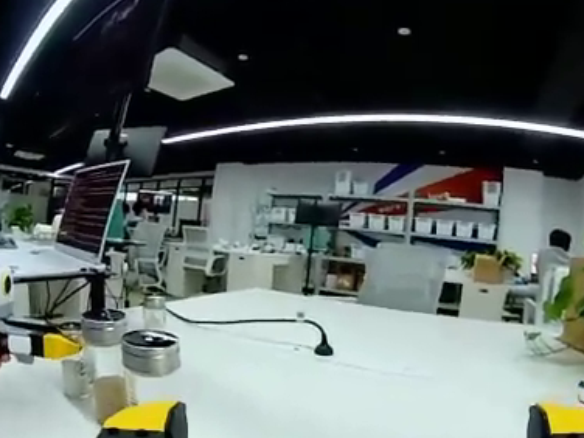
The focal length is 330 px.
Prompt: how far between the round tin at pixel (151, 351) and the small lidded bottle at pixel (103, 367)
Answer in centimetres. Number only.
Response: 9.1

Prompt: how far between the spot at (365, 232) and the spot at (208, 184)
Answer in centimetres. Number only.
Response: 300.6

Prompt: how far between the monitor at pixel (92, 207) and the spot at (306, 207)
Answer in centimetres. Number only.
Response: 359.3

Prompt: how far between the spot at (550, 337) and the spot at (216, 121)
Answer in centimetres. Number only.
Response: 487.5

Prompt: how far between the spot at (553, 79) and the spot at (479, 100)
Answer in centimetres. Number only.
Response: 95.1

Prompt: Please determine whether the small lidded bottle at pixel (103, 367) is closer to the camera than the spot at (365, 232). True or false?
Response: True

